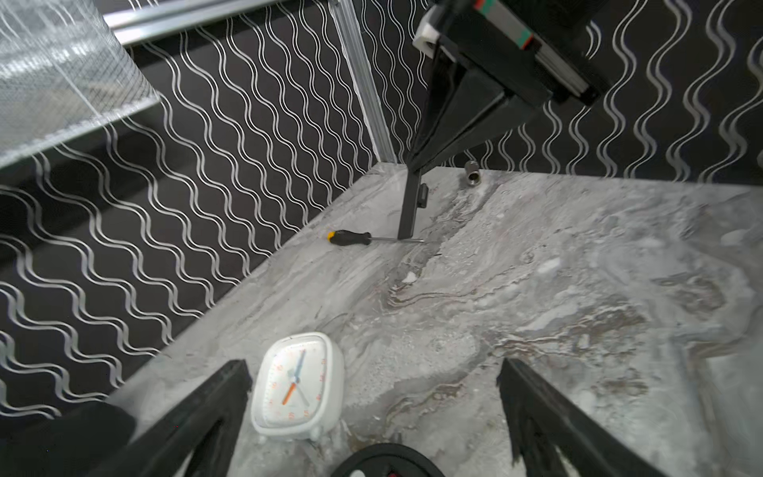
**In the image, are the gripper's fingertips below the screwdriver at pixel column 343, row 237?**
yes

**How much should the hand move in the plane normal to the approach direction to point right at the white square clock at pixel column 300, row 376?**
80 mm to the left, 175 mm down

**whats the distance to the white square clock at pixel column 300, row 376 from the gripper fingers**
approximately 229 mm

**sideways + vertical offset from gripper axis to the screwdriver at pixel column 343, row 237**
60 mm to the left, 153 mm down

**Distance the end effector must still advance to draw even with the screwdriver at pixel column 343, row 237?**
approximately 371 mm

